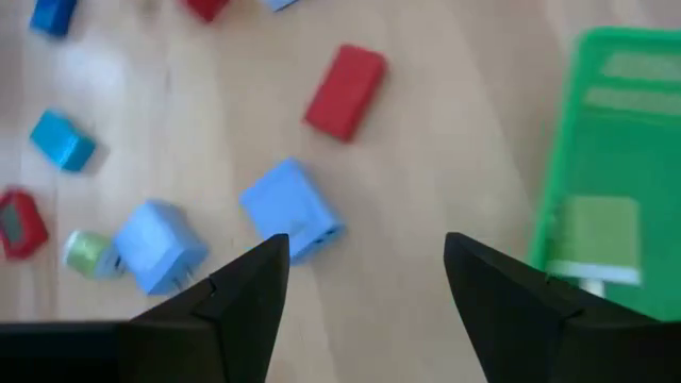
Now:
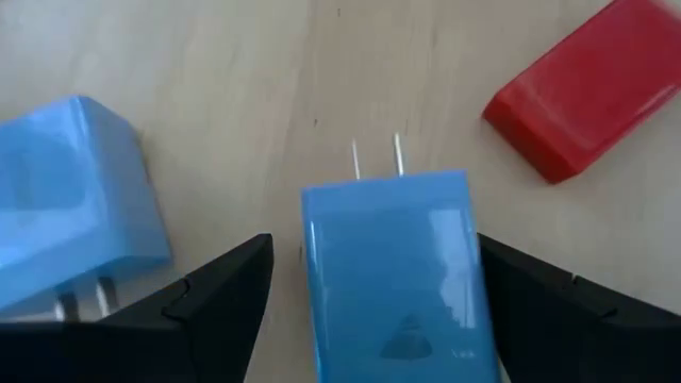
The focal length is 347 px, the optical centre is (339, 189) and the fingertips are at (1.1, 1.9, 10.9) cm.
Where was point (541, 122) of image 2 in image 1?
[324, 120]
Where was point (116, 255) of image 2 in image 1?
[181, 251]
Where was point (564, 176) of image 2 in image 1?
[346, 139]
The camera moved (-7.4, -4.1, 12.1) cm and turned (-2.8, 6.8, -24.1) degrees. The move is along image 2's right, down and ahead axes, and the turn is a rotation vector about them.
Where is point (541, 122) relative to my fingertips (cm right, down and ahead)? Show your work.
In image 1: (324, 120)
Lens distortion: small
Without the rotation = (324, 120) rotated by (2.8, -6.8, 24.1) degrees = (317, 93)
Parallax in x = 317 − 541 = -224 px
Pixels from centre = 317 − 339 = -22 px
Depth = (focal length × move right − pixels from centre × move ahead) ÷ parallax = (347 × (-7.4) − (-22) × 12.1) ÷ (-224) = (-2567.8 − (-266.2)) ÷ (-224) = -2301.6 ÷ (-224) = 10.3 cm
Right of the camera = (x − centre x) × depth ÷ focal length = (541 − 339) × 10.3 ÷ 347 = 6.0 cm
Down from the camera = (y − centre y) × depth ÷ focal length = (122 − 189) × 10.3 ÷ 347 = -2.0 cm
From the fingertips = (right, down, depth) − fingertips = (6.0, -2.0, 10.3) − (1.1, 1.9, 10.9) = (4.9, -3.9, -0.6) cm
Is that point where the fingertips would close? no
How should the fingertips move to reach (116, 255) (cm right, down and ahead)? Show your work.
In image 1: (181, 251)
Lens distortion: small
Without the rotation = (181, 251) rotated by (2.8, -6.8, 24.1) degrees = (121, 155)
Parallax in y = 155 − 255 = -100 px
Pixels from centre = 155 − 189 = -34 px
Depth = (focal length × move down − pixels from centre × move ahead) ÷ parallax = (347 × (-4.1) − (-34) × 12.1) ÷ (-100) = (-1422.7 − (-411.4)) ÷ (-100) = -1011.3 ÷ (-100) = 10.1 cm
Right of the camera = (x − centre x) × depth ÷ focal length = (116 − 339) × 10.1 ÷ 347 = -6.5 cm
Down from the camera = (y − centre y) × depth ÷ focal length = (255 − 189) × 10.1 ÷ 347 = 1.9 cm
From the fingertips = (right, down, depth) − fingertips = (-6.5, 1.9, 10.1) − (1.1, 1.9, 10.9) = (-7.6, 0.0, -0.8) cm
Is that point where the fingertips would close? no
